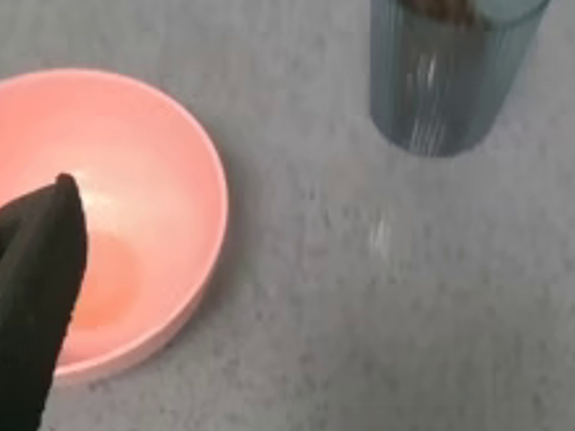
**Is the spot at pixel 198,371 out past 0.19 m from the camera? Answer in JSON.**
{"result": true}

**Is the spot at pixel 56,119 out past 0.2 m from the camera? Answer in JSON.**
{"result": true}

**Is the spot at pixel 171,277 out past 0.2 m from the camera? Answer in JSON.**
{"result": true}

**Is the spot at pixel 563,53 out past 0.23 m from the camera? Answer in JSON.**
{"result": true}

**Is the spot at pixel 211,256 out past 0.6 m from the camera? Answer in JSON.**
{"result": false}

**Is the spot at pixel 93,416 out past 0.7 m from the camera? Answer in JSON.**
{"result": false}

